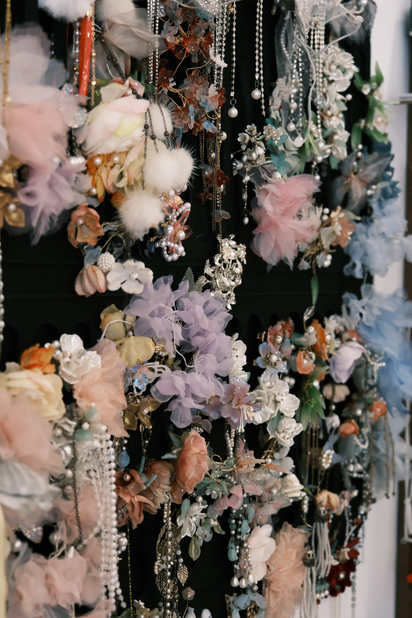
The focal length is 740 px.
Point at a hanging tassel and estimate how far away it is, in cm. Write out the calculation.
Pixel: (321, 543)
Endpoints: (320, 505), (323, 578)
Span in the image = √((323 − 320)² + (578 − 505)²) = 73 px
Physical span ≈ 7.1 cm
Distance = focal length × physical span / span in the image = 740 × 7.1 / 73 = 72.0 cm
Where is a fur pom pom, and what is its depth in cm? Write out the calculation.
Pixel: (168, 169)
Endpoints: (144, 178), (193, 160)
Span in the image = √((193 − 144)² + (178 − 160)²) = 52 px
Physical span ≈ 3.8 cm
Distance = focal length × physical span / span in the image = 740 × 3.8 / 52 = 54.1 cm
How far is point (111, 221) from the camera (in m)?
0.552
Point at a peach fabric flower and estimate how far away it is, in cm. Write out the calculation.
Pixel: (105, 387)
Endpoints: (101, 340), (109, 432)
Span in the image = √((109 − 101)² + (432 − 340)²) = 92 px
Physical span ≈ 6.5 cm
Distance = focal length × physical span / span in the image = 740 × 6.5 / 92 = 52.3 cm
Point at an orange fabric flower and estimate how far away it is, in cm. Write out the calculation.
Pixel: (191, 461)
Endpoints: (188, 493), (195, 429)
Span in the image = √((195 − 188)² + (493 − 429)²) = 64 px
Physical span ≈ 4.9 cm
Distance = focal length × physical span / span in the image = 740 × 4.9 / 64 = 56.7 cm
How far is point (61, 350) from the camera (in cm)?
52.4
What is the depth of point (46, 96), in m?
0.491
